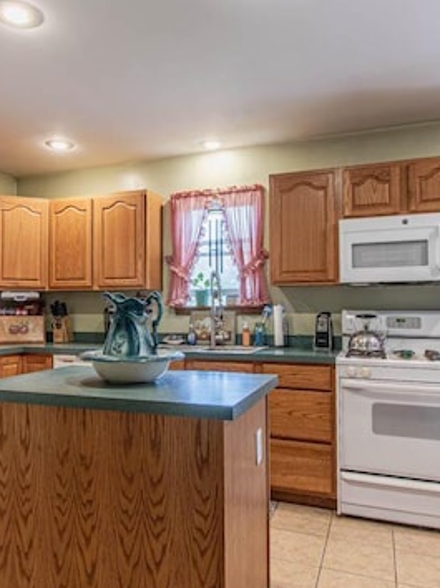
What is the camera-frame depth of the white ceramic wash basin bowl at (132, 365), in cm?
163.4
